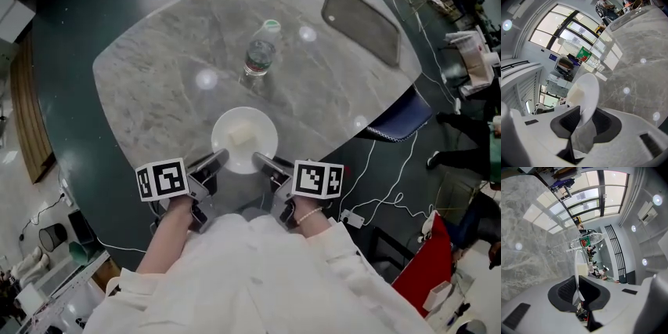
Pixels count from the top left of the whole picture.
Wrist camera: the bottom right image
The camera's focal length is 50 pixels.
Estimate the distance that separates point (610, 209) and point (602, 243). (in centimeters) Number only.
352
How far away does point (570, 254) sit from the point where this was shot, in centimeters? Number only.
27
Which lies at the greater depth: point (543, 246) or point (602, 243)?
point (602, 243)
